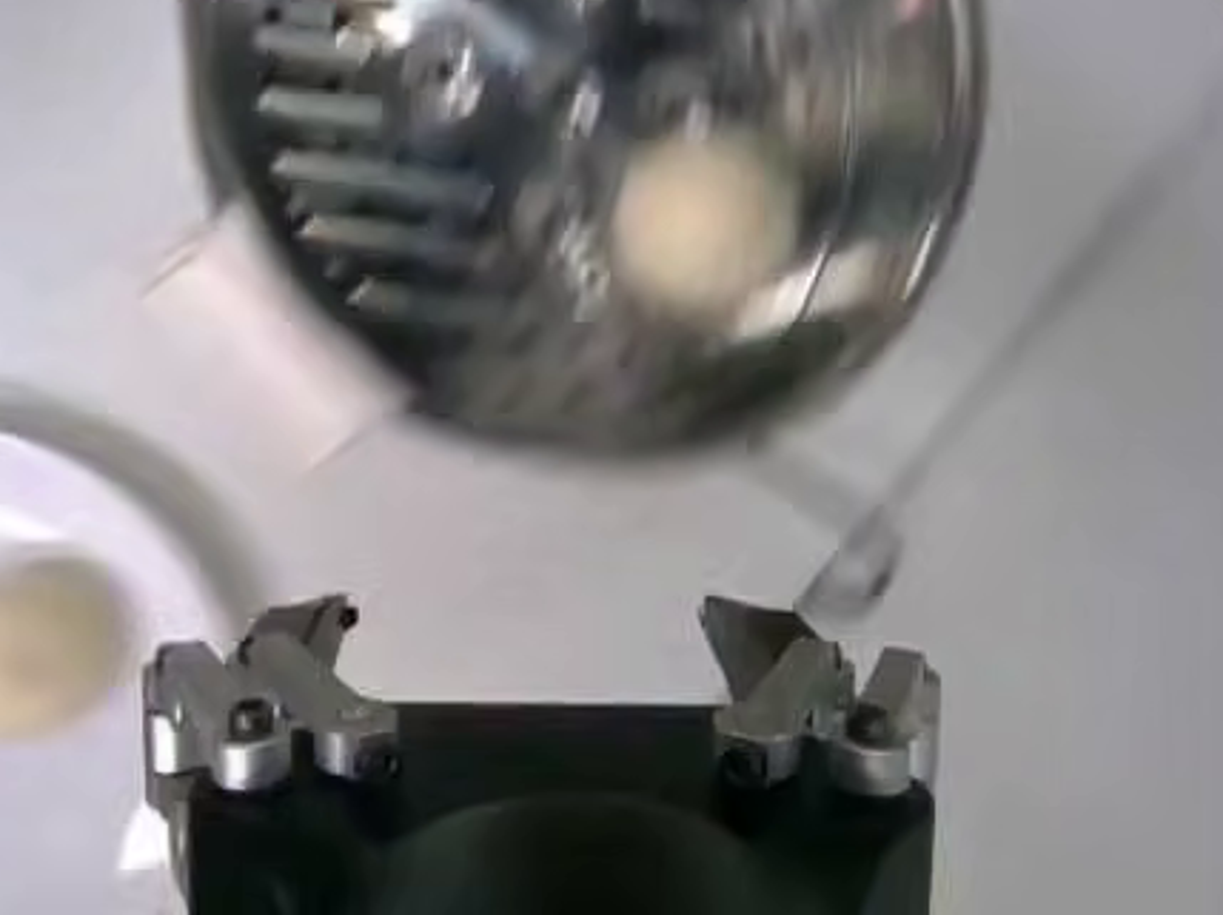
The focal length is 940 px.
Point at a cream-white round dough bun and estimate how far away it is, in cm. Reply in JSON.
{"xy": [32, 648], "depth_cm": 45.5}
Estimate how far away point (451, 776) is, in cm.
14.5
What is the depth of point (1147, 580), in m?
0.588
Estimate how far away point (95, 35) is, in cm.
46.7
